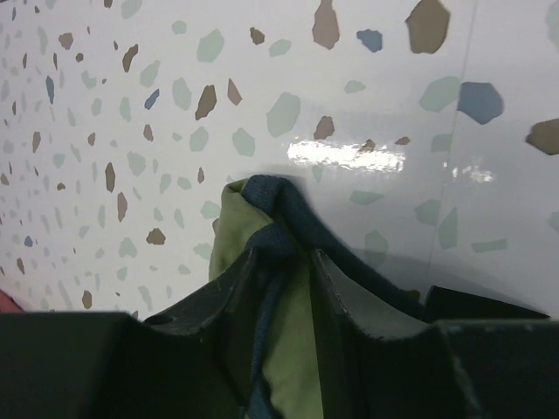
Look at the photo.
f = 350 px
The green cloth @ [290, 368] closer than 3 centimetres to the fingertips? No.
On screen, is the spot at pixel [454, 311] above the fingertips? No.
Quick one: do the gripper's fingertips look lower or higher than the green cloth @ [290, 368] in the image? Higher.
